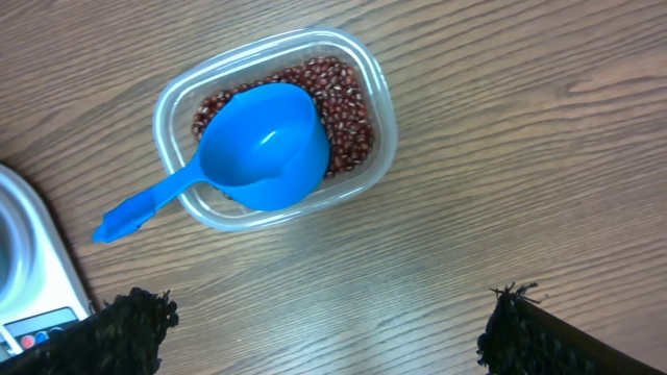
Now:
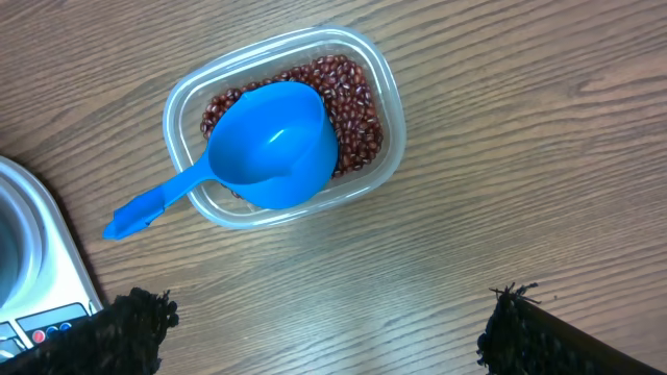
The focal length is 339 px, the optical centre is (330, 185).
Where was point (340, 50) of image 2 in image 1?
[331, 51]
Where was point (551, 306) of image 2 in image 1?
[543, 305]
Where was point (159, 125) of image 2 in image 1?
[150, 127]
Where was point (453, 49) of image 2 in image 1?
[444, 50]
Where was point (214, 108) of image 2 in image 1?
[205, 110]
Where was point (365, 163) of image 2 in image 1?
[357, 163]
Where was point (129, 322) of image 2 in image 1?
on the gripper
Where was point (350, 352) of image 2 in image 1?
[344, 353]
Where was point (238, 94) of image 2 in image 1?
[229, 95]
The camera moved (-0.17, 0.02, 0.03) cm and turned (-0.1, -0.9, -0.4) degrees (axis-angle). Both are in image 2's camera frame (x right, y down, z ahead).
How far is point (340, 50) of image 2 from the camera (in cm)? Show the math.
In image 1: (331, 51)
Lens distortion: small
Without the rotation = (331, 51) rotated by (0.1, 0.9, 0.4) degrees = (337, 50)
Disparity in x = 337 - 340 = -3 px, too small to triangulate
Depth by eye ≈ 23.6 cm
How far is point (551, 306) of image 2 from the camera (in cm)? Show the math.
In image 1: (543, 305)
Lens distortion: small
Without the rotation = (543, 305) rotated by (0.1, 0.9, 0.4) degrees = (550, 307)
Disparity in x = 550 - 551 = -1 px, too small to triangulate
Depth by eye ≈ 32.6 cm
